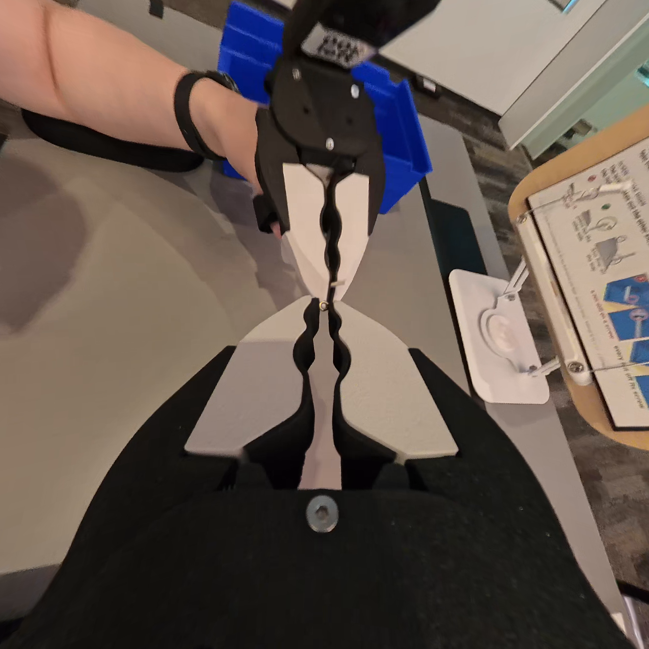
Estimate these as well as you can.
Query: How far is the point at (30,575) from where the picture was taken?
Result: Looks like 7.5 inches.
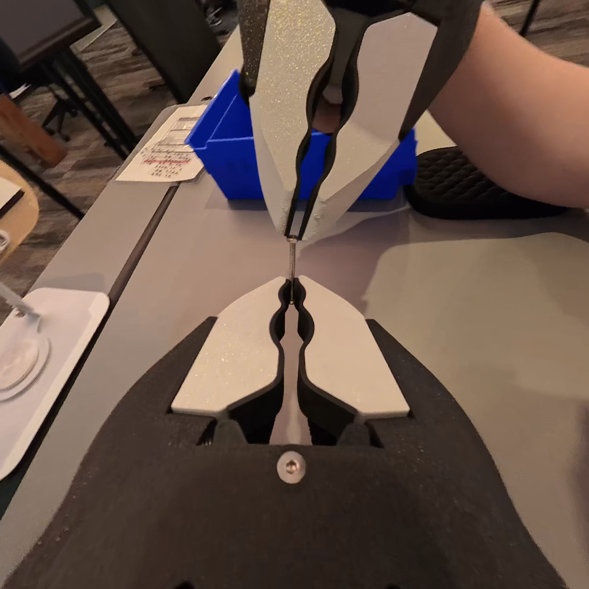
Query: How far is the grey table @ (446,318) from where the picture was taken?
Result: Looks like 10.0 inches.
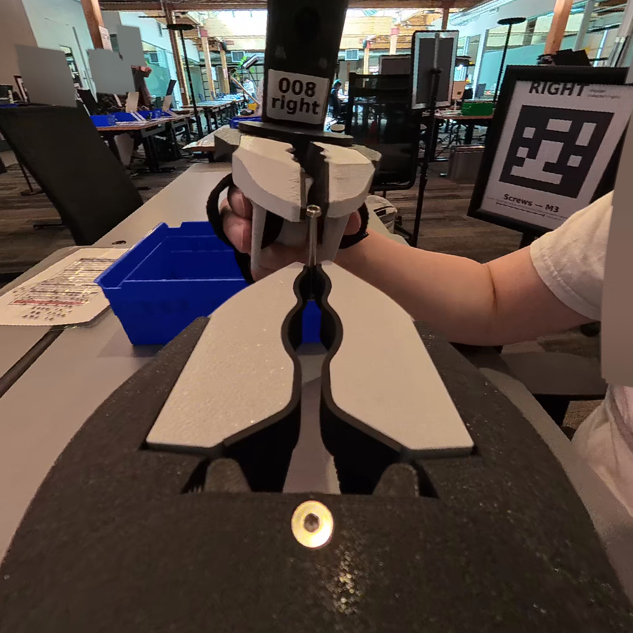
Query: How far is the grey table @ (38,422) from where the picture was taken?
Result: Looks like 13.9 inches.
